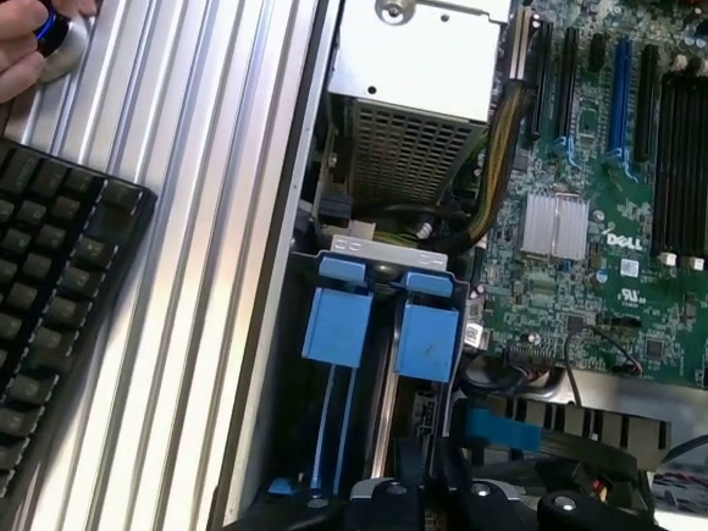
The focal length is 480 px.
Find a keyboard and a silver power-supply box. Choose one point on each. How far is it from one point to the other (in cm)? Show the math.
Keyboard: pixel (75, 221), depth ≈ 29.4 cm
Silver power-supply box: pixel (413, 71), depth ≈ 18.2 cm
Gap in the image plane ≈ 20.9 cm
Depth gap = 29.4 - 18.2 = 11.2 cm
Distance = sqrt(gap in the image plane^2 + depth gap^2) = sqrt(20.9^2 + 11.2^2) = 23.7 cm
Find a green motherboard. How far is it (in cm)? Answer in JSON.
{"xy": [681, 309], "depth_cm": 33.1}
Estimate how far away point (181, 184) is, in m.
0.338
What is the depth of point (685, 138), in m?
0.350
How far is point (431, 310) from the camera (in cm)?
17.9
